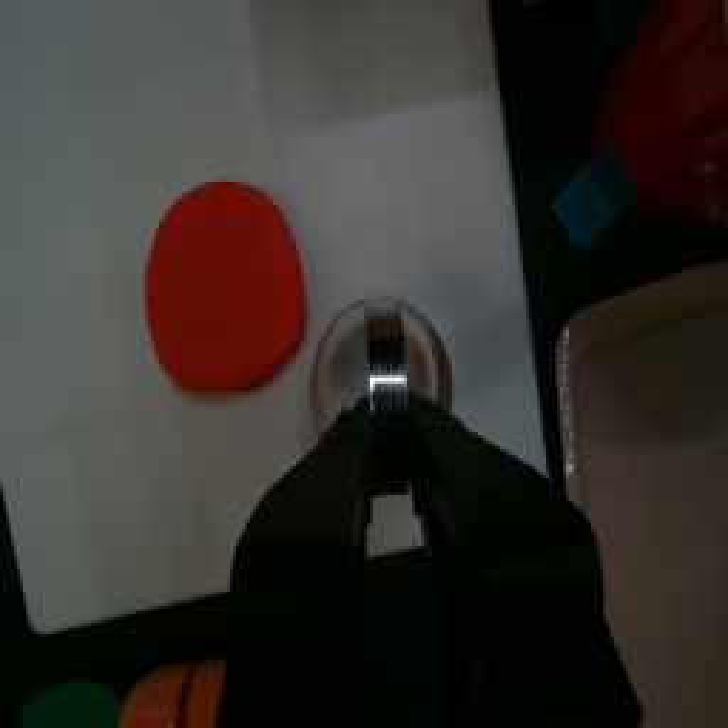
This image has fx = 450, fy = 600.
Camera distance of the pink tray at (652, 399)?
Maybe 23.6cm.
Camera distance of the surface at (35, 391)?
Maybe 23.3cm.
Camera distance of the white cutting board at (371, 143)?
Maybe 21.7cm.
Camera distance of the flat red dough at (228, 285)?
Maybe 21.8cm.
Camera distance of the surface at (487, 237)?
Maybe 21.8cm.
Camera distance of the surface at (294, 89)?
Maybe 21.7cm.
